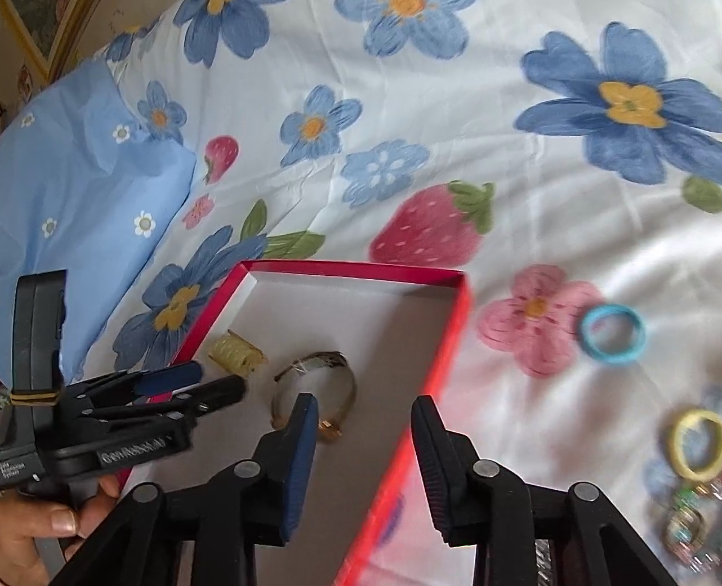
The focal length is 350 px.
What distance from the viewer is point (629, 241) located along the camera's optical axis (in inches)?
6.95

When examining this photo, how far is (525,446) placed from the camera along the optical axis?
14.5 cm

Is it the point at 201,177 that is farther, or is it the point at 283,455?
the point at 201,177

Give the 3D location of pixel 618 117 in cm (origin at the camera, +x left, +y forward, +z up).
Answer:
(-26.6, 25.2, 18.8)

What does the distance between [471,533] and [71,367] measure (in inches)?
25.33

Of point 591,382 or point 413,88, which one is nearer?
point 591,382

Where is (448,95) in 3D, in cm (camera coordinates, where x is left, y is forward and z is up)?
(-10.7, 36.7, 24.4)

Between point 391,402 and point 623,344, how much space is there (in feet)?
0.45

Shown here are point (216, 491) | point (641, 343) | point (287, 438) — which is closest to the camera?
point (216, 491)

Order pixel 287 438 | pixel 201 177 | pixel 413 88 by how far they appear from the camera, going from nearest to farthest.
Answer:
pixel 287 438, pixel 413 88, pixel 201 177

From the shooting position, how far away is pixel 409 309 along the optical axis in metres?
0.22

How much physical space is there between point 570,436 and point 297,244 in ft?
1.01

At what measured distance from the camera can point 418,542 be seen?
12.9 centimetres

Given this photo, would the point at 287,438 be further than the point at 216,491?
Yes

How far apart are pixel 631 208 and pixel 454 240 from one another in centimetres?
14.5

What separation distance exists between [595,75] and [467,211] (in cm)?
25.8

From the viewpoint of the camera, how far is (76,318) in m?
0.46

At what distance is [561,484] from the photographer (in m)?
0.12

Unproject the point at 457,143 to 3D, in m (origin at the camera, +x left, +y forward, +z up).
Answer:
(-0.100, 0.329, 0.157)

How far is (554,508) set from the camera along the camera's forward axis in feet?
0.20

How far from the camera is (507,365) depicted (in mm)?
182

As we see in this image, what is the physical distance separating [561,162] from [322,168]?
0.28 meters

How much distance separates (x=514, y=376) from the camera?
175 mm
